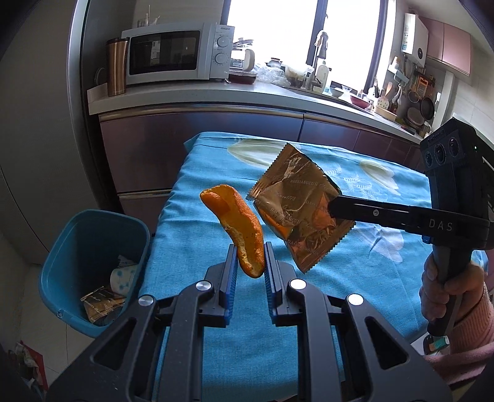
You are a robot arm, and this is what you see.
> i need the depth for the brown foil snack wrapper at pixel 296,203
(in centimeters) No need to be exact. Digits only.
17
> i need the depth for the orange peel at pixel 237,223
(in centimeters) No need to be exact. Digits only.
13
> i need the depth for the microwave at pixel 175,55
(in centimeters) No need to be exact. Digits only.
51
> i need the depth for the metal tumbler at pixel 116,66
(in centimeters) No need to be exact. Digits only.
37
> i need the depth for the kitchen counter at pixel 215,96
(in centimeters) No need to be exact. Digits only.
51
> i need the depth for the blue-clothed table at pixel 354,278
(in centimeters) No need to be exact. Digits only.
18
